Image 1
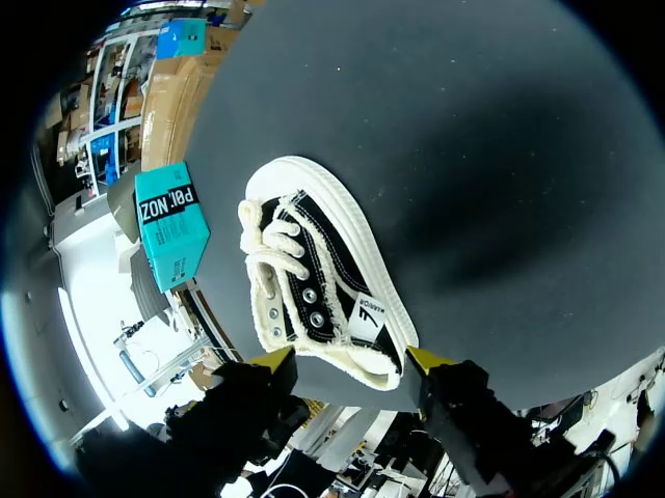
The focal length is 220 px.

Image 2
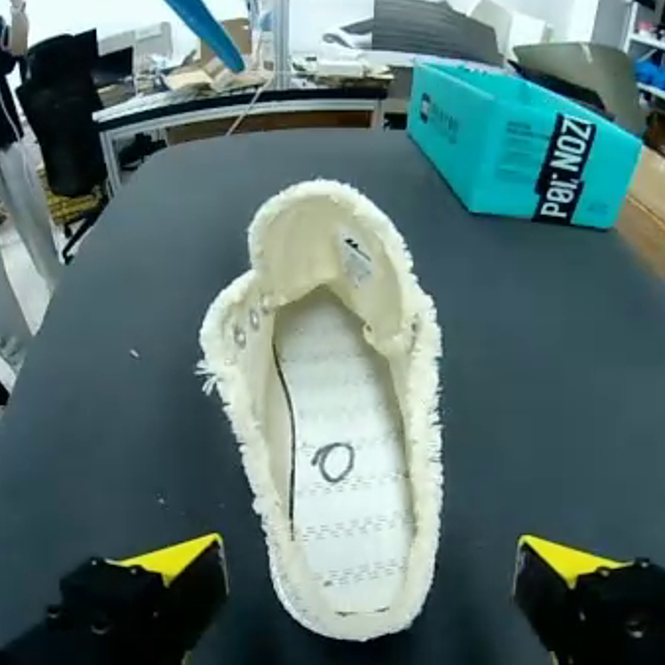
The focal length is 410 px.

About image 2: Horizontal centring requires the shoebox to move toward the left.
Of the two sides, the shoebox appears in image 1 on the left.
